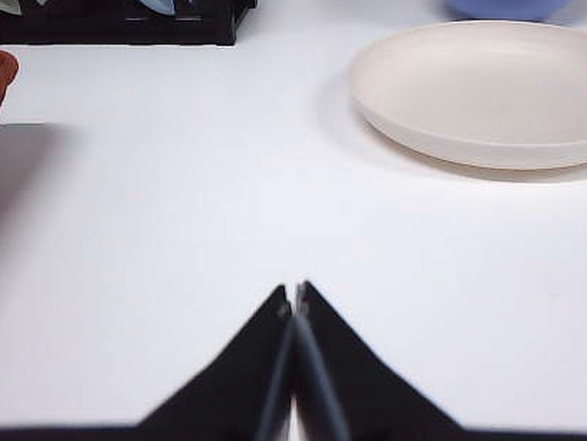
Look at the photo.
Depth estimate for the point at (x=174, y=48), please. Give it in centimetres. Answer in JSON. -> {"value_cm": 56.9}
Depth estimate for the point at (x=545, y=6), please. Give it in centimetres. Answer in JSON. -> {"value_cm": 52.8}
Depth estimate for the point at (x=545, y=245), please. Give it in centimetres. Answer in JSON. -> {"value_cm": 31.7}
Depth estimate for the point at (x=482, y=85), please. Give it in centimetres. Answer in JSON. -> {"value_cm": 45.7}
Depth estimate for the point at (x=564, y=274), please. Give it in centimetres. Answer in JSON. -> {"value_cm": 29.9}
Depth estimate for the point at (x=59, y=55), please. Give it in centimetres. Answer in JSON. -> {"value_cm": 56.6}
